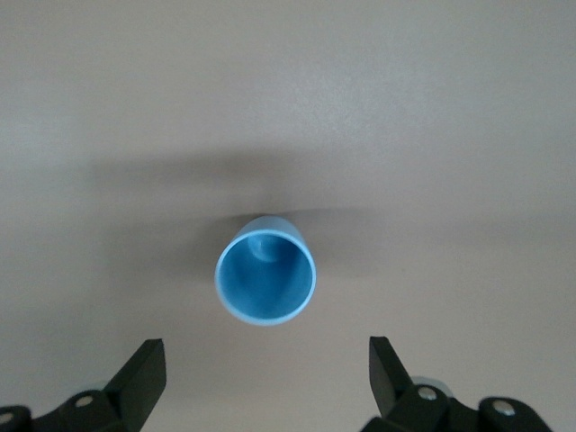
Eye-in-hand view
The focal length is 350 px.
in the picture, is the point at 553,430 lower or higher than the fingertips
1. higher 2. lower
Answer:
2. lower
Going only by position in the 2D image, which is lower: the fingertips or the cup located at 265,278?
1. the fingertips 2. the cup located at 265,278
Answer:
1. the fingertips
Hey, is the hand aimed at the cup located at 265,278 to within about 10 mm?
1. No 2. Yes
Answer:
1. No
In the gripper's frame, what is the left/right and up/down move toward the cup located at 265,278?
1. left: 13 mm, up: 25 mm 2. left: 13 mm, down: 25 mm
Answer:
2. left: 13 mm, down: 25 mm
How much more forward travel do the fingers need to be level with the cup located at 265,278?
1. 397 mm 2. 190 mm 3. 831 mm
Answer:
2. 190 mm
